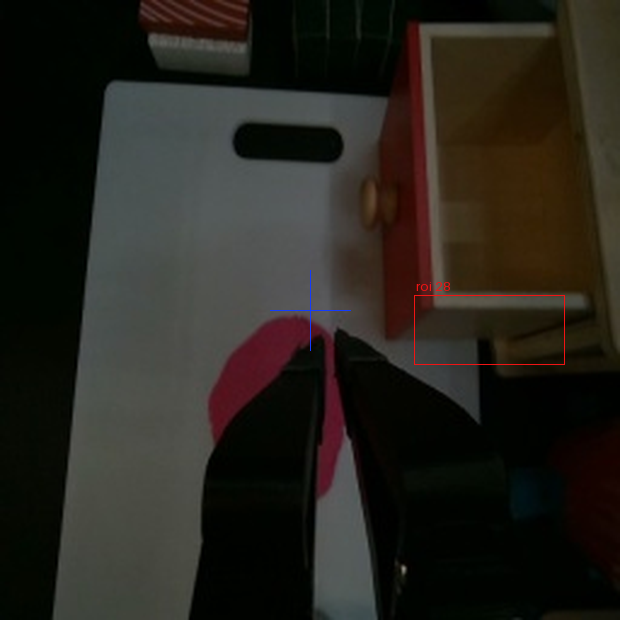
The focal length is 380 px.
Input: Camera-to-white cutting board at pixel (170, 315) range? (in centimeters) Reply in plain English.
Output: The depth of the white cutting board at pixel (170, 315) is 26.3 cm.
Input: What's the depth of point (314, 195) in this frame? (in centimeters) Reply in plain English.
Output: The range from the camera to point (314, 195) is 27.7 cm.
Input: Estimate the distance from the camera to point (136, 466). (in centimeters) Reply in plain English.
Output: Judging by eye, point (136, 466) is 24.9 cm from the camera.
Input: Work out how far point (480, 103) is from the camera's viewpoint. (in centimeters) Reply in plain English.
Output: Judging by eye, point (480, 103) is 24.8 cm from the camera.
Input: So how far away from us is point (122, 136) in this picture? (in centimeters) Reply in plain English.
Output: In camera coordinates, point (122, 136) has a depth of 28.2 cm.
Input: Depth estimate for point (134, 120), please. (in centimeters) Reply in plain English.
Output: In this image, the depth of point (134, 120) is roughly 28.4 cm.
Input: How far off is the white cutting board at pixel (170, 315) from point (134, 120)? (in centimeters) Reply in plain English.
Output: Point (134, 120) and the white cutting board at pixel (170, 315) are 11.8 cm apart.
